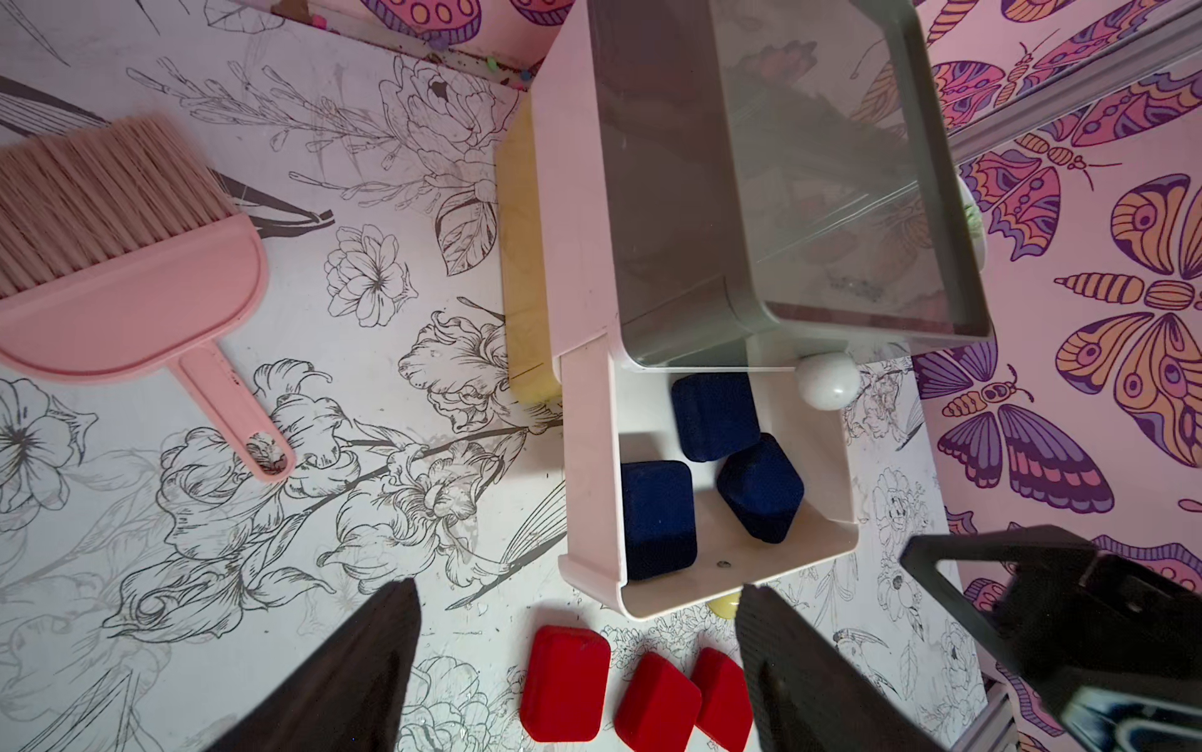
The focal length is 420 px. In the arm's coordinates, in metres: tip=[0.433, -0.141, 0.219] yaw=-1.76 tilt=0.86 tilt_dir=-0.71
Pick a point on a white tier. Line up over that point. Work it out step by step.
White tier: pixel (821, 455)
Spot straight below the gripper: (419, 528)
Offset right in the picture ~ 0.240 m
Offset up in the picture ~ 0.043 m
Picture right, in the arm's axes = (cos(yaw), sin(yaw)) = (cos(-1.76), sin(-1.76)) = (-0.188, -0.982)
Picture up, in the arm's axes = (-sin(yaw), cos(yaw)) = (0.982, -0.188)
Move = offset right * picture right + offset up * picture up = 0.240 * (-0.188, -0.982) + 0.043 * (0.982, -0.188) = (-0.003, -0.244) m
New position = tip + move = (0.433, -0.141) + (-0.003, -0.244) = (0.430, -0.385) m
Distance to move = sqrt((-0.003)**2 + (-0.244)**2) = 0.244 m
Already lined up (within 0.02 m)? 0.244 >= 0.02, so no
